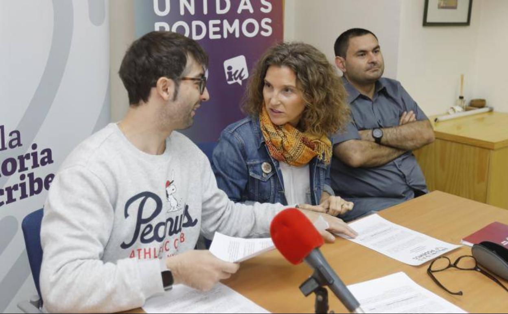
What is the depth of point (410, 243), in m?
1.478
